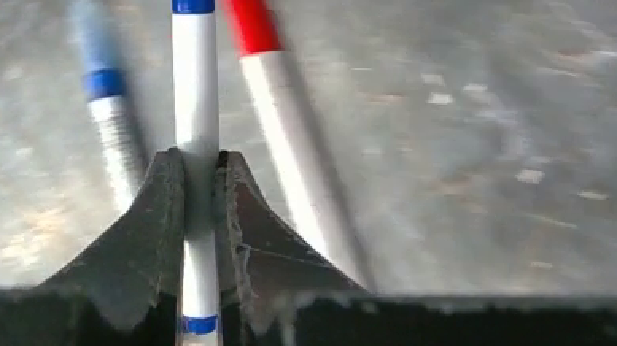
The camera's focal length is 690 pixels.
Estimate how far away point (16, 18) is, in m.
0.308
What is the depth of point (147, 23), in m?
0.263
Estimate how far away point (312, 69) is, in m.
0.221
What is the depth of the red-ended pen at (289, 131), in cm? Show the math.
True size ~ 1.6 cm
Edge pixels: (265, 139), (314, 123)
Size in the image = sqrt((314 - 265)**2 + (139 - 123)**2) = 52 px
Distance = focal length * true size / size in the image = 690 * 1.6 / 52 = 21.2 cm
